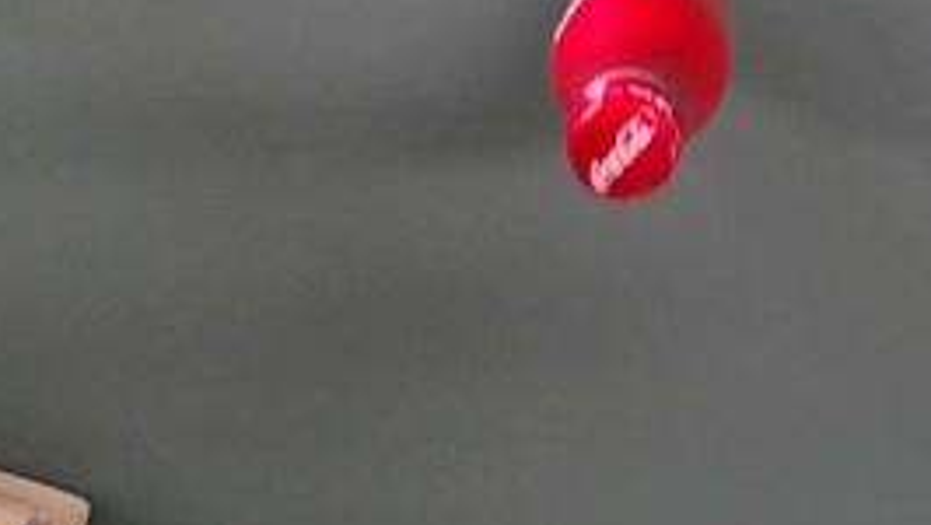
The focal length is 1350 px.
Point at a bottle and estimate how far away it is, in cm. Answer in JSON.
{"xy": [638, 50], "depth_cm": 34.6}
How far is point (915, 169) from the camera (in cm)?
50.1
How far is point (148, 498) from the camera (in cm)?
55.1
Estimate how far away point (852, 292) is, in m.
0.517
